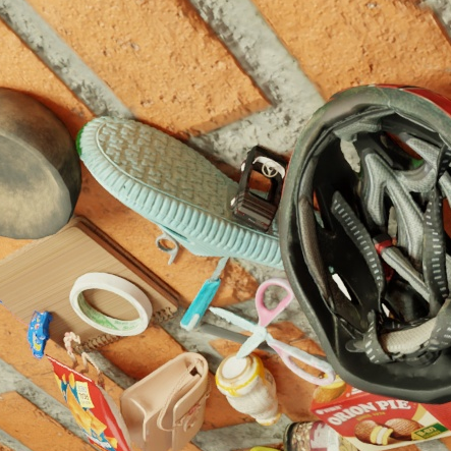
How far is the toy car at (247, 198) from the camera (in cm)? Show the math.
Edges: (271, 150), (248, 226)
Real span across the view: about 7.2 cm
Span in the image = sqrt((271 - 248)^2 + (226 - 150)^2) = 79 px
Focal length: about 930 px
Depth = focal length * real span / span in the image = 930 * 7.2 / 79 = 84.8 cm
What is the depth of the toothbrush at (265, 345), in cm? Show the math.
Edges: (198, 325), (320, 358)
Real span across the view: about 15.1 cm
Span in the image = sqrt((320 - 198)^2 + (358 - 325)^2) = 126 px
Depth = focal length * real span / span in the image = 930 * 15.1 / 126 = 111.5 cm
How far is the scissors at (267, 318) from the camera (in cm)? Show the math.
Edges: (268, 279), (322, 385)
Real span across the view: about 13.5 cm
Span in the image = sqrt((322 - 268)^2 + (385 - 279)^2) = 119 px
Depth = focal length * real span / span in the image = 930 * 13.5 / 119 = 105.5 cm
